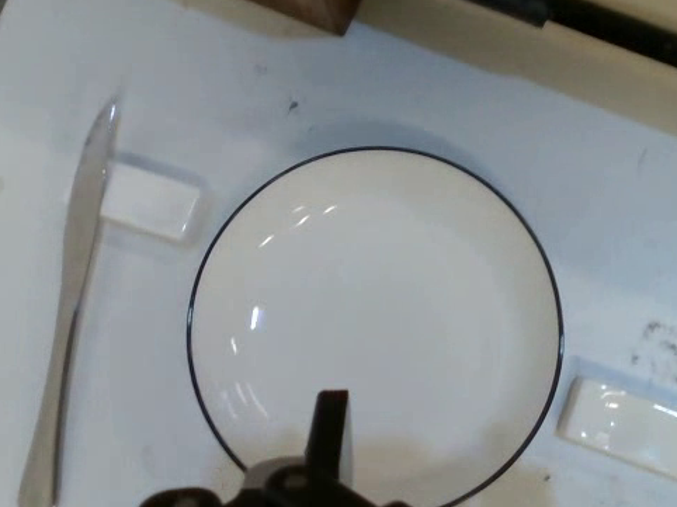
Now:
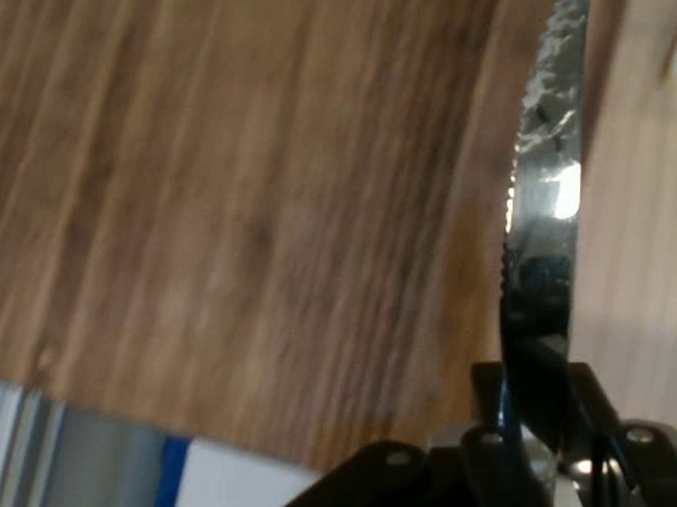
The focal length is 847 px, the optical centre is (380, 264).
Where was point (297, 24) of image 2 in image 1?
out of view
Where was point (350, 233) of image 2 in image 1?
out of view
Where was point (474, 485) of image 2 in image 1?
on the gripper
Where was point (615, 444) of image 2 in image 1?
on the gripper
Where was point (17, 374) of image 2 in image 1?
out of view
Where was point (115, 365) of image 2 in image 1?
out of view
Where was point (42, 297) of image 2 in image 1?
out of view
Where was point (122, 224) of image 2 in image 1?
out of view
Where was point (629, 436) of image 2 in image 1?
on the gripper
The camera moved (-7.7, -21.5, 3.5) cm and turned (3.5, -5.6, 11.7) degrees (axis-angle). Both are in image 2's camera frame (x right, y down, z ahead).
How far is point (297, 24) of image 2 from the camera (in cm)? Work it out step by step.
Match in image 1: out of view, so can't triangulate
Estimated depth ≈ 37.0 cm
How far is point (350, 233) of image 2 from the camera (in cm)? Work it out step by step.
Match in image 1: out of view, so can't triangulate
Estimated depth ≈ 34.8 cm
